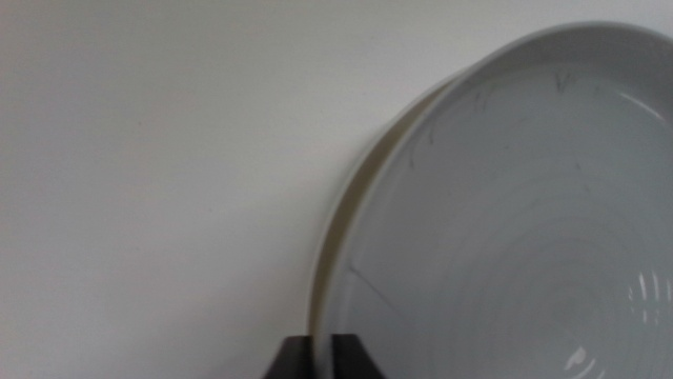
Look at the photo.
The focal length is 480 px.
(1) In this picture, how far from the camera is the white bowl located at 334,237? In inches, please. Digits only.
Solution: 6.0
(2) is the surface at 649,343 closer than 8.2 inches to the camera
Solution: Yes
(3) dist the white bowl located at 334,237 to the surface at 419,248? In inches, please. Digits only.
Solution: 1.3
